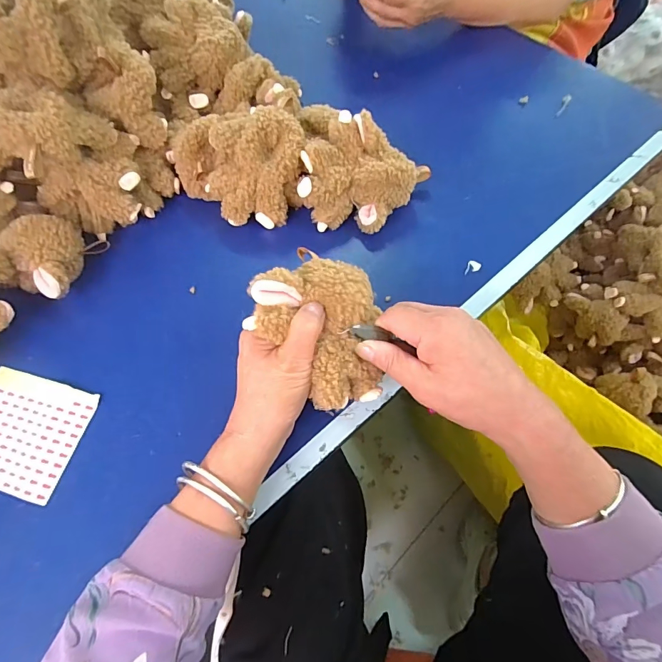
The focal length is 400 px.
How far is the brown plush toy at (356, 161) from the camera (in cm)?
43.4
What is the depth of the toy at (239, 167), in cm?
44.7
